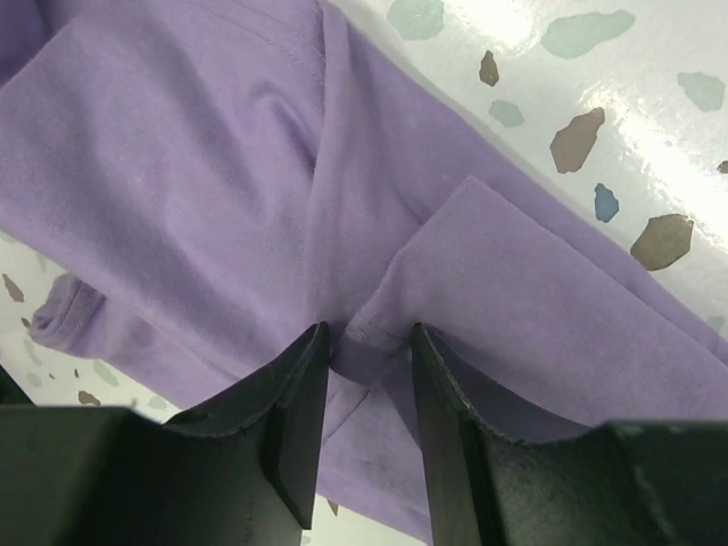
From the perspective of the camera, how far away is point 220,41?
0.469 feet

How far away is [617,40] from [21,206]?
0.184 metres

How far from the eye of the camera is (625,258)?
13.5cm

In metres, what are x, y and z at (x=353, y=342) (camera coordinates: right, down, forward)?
(-0.006, 0.020, 0.145)

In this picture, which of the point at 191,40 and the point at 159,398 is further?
the point at 159,398

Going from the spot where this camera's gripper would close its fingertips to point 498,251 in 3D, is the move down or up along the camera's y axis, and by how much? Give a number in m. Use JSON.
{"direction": "up", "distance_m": 0.026}

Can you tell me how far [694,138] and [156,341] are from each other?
8.95 inches

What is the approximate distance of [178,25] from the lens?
147 millimetres

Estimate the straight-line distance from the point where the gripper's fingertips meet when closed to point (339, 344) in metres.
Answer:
0.011

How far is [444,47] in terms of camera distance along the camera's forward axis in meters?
0.144

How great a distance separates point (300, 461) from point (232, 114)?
0.363ft

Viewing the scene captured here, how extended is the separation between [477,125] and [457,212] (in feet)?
0.116

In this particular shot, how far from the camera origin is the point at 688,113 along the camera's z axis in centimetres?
12.4

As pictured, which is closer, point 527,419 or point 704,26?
point 527,419

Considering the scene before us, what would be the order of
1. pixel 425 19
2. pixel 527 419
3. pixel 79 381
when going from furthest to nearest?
pixel 79 381
pixel 425 19
pixel 527 419

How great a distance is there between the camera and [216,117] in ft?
0.480

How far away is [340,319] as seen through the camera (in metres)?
0.145

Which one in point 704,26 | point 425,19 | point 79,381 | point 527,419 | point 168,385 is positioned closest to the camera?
point 527,419

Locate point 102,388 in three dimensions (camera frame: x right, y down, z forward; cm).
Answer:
(-15.8, 6.3, 25.9)

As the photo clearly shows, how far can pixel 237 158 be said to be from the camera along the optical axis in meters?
0.147

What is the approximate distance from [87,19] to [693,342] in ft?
0.703

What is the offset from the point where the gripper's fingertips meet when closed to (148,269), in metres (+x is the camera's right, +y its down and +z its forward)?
(-0.075, -0.022, 0.003)

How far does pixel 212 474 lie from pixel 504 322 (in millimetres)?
103

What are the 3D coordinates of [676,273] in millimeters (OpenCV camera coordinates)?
(93, -2, 136)

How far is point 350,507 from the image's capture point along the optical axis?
0.194 m

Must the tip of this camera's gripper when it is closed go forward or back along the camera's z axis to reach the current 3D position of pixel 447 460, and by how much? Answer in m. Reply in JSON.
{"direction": "back", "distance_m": 0.072}

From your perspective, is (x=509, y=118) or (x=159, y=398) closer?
(x=509, y=118)
